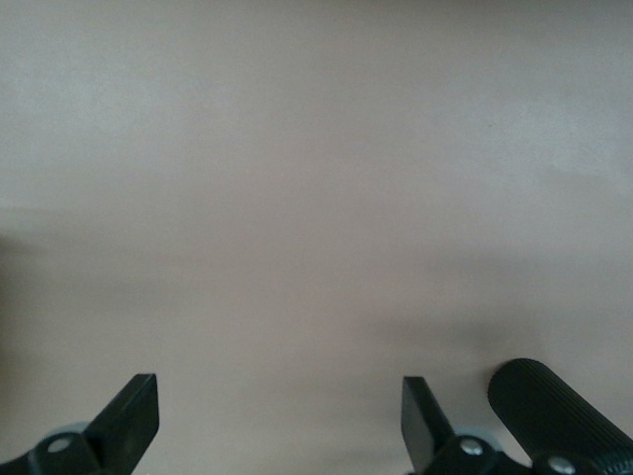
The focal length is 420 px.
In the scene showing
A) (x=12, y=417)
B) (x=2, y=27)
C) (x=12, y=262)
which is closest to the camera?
(x=2, y=27)

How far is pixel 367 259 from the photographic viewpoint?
1.780 feet

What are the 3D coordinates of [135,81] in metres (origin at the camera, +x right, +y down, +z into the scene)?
(-0.218, -0.188, 0.494)

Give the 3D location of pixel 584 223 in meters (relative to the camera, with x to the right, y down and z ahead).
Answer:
(0.349, -0.018, 0.543)

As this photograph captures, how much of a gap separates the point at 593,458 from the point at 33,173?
0.685 metres

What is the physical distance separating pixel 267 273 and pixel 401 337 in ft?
0.655

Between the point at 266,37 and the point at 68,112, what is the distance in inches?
10.13

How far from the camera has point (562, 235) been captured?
1.788ft

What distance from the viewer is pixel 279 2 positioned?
1.586 ft

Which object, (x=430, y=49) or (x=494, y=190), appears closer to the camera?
(x=430, y=49)

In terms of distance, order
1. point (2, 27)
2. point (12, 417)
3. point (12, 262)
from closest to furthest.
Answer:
point (2, 27)
point (12, 262)
point (12, 417)

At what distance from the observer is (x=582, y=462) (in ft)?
0.352

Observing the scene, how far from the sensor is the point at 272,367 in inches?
22.25

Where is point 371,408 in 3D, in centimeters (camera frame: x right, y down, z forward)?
(7.7, 23.8, 58.0)

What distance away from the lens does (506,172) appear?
0.528 m

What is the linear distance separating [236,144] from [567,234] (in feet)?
1.454

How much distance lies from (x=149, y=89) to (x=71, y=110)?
99mm

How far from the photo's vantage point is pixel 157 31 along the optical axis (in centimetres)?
48.5

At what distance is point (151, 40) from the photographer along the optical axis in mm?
486

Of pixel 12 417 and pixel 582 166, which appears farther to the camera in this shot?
pixel 12 417

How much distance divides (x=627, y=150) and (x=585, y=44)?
5.64 inches

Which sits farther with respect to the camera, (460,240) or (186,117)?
(460,240)

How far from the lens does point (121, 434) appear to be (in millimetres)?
121
